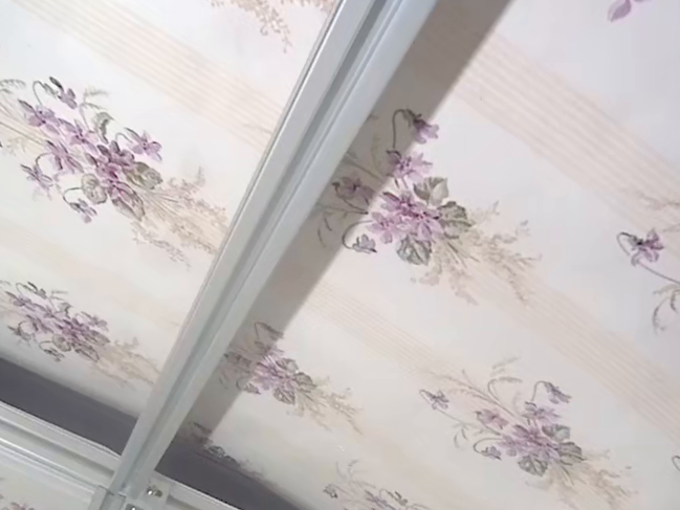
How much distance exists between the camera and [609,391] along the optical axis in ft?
1.566

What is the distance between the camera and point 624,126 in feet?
1.184

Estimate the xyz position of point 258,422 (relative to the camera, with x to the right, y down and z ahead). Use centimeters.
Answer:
(-8.2, 15.9, 68.7)

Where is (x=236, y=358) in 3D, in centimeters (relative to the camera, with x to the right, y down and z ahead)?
(-9.2, 8.9, 62.0)

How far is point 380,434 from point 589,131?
1.093ft

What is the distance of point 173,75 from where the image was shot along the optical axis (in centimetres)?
42.7

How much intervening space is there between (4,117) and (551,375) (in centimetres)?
40.8

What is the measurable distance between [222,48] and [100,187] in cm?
16.5

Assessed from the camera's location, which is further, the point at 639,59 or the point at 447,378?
the point at 447,378

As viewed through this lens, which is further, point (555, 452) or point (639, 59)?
point (555, 452)

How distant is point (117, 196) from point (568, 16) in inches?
12.53

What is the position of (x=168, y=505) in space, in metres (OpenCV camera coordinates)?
(-0.181, 0.248, 0.707)

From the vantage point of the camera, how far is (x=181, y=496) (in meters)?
0.708

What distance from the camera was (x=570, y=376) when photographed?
483 millimetres

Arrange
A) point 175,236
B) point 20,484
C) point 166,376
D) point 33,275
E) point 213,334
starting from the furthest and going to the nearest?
1. point 20,484
2. point 33,275
3. point 175,236
4. point 166,376
5. point 213,334

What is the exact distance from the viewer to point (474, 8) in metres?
0.349

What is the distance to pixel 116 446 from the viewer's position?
2.479 ft

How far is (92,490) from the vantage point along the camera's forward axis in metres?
0.700

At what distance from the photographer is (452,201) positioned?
427 mm

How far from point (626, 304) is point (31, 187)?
42.1 cm

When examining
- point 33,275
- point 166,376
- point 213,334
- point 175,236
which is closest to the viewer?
point 213,334

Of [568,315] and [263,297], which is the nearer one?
[568,315]

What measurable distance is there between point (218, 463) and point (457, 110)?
0.526 metres
